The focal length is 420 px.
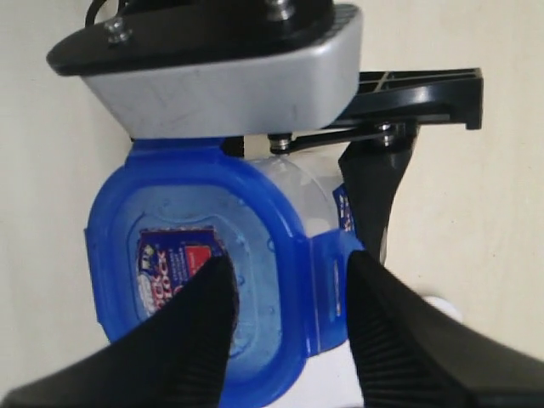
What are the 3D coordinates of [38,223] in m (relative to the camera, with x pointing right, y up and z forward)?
(-0.136, -0.021, 0.248)

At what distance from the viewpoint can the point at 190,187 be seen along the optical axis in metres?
0.118

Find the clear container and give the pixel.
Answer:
(299, 182)

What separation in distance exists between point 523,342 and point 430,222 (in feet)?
0.444

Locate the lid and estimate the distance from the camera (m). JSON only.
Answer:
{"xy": [264, 246], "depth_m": 0.113}

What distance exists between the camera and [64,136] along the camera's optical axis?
24.6 cm

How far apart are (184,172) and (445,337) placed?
7.7cm

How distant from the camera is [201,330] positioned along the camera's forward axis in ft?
0.270

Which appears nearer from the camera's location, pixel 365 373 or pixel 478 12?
pixel 365 373

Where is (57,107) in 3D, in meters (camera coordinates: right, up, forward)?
(-0.123, 0.046, 0.243)

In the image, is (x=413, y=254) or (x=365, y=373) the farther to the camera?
(x=413, y=254)

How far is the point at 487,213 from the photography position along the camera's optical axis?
0.318 meters

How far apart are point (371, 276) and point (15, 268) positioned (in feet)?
0.761

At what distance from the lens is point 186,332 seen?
0.075m

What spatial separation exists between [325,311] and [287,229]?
32 millimetres

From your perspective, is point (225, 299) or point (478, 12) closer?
point (225, 299)

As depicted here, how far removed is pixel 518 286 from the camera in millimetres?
332

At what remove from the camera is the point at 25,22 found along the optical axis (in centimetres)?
23.4

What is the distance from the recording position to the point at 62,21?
24.0 cm

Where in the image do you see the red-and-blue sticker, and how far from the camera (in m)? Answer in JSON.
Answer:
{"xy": [170, 268], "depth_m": 0.125}
